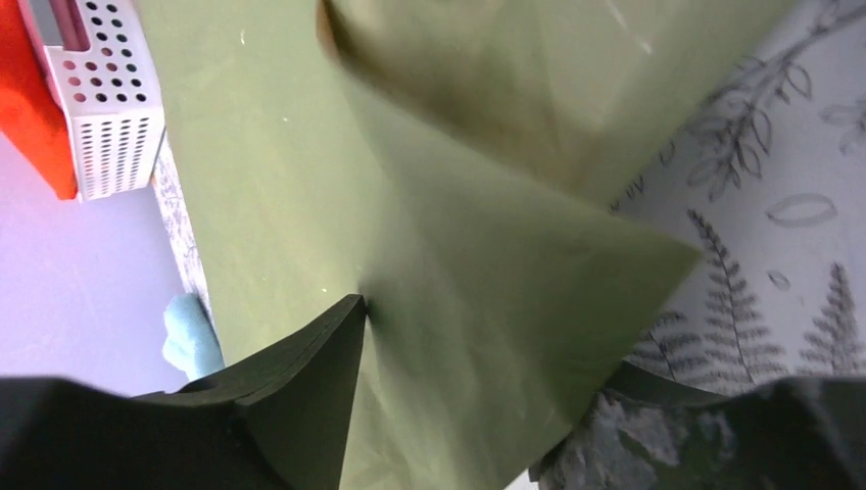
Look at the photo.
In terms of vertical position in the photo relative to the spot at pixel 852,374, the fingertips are further up.
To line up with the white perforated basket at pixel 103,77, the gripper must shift left.
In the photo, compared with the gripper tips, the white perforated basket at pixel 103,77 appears higher.
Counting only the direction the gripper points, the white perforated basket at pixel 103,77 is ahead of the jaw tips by 29.7 centimetres.
